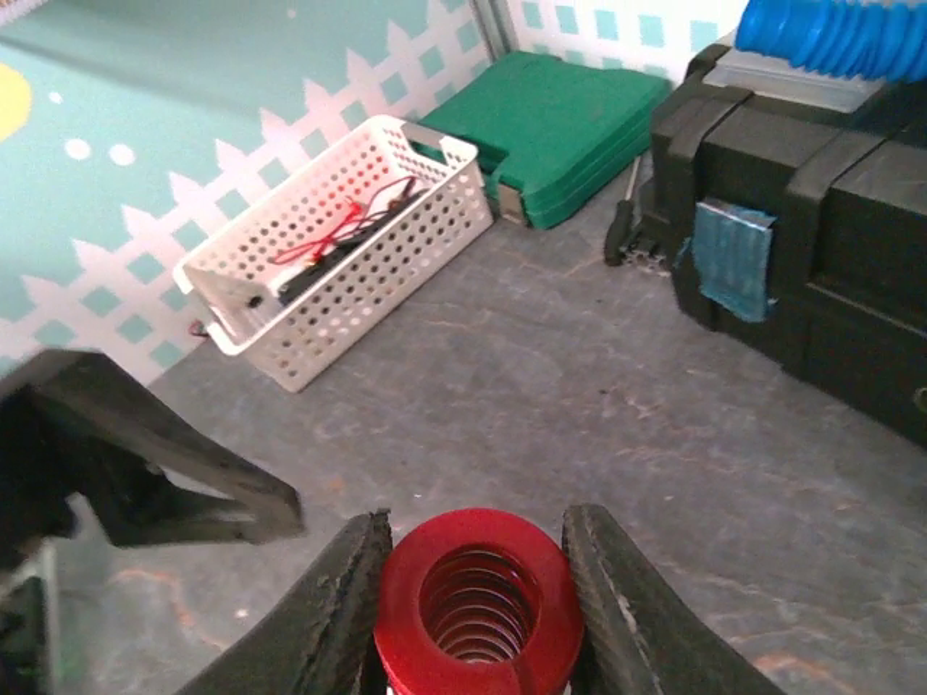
Edge to edge, how wide is the white perforated basket at (291, 343)? No need to be exact. Don't use digits.
Thirty centimetres.
How much distance separates the camera from the large red spring at (481, 618)? No need to be exact. Don't use digits.
Ten centimetres.
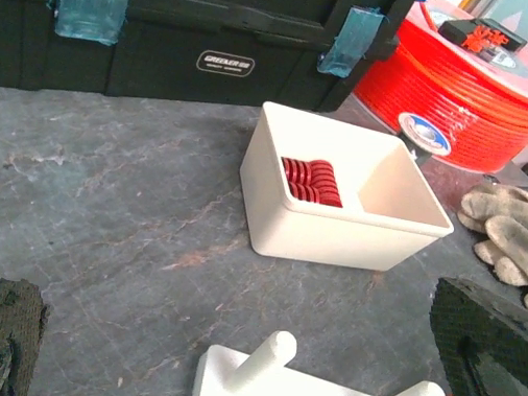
Edge to edge, how wide is the white bin at (369, 216)? No need to be exact. Don't use digits.
Eighteen centimetres.
How much distance separates the camera from the white bin at (369, 216)? No need to be exact. Don't use digits.
Twenty-nine centimetres.
